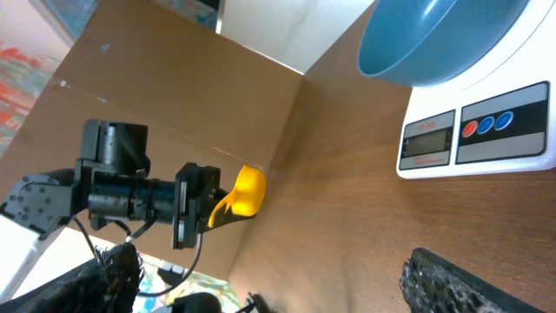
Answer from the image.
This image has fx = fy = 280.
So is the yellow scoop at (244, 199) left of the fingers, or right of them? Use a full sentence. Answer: Aligning the TCP with the yellow scoop at (244, 199) requires a shift to the left.
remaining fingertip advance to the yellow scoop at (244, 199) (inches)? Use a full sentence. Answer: Counting only the direction the gripper points, the yellow scoop at (244, 199) is ahead of the jaw tips by 8.8 inches.
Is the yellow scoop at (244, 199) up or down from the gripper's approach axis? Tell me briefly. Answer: It's down.
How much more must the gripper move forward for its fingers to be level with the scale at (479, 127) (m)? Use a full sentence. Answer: Along the gripper's pointing direction, the scale at (479, 127) lies ahead of the fingertips by 0.155 meters.
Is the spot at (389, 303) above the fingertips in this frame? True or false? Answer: False.
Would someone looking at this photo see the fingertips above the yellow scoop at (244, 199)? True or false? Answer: False.
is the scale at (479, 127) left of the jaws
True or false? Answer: False
